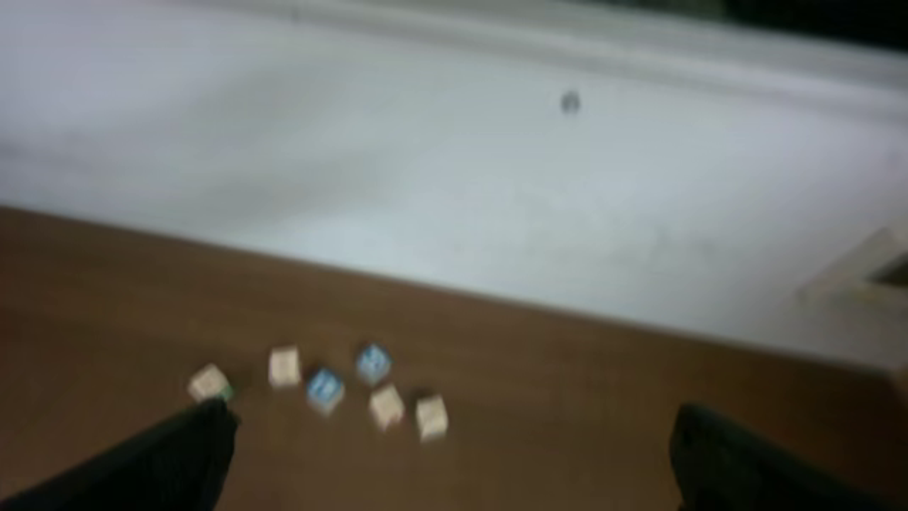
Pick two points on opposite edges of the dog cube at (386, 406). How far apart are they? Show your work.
True span ≈ 4.2 cm
Opposite edges: (377, 390), (395, 422)
Span in pixels = √((395 - 377)² + (422 - 390)²) = 37 px
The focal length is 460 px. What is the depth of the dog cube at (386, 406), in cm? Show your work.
Depth = focal length × true span / span in pixels = 460 × 4.2 / 37 = 52.2 cm
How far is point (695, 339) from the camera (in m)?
0.658
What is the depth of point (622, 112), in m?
0.398
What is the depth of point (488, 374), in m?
0.596
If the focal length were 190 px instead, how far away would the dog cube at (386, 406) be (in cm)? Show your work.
Depth = focal length × true span / span in pixels = 190 × 4.2 / 37 = 21.6 cm
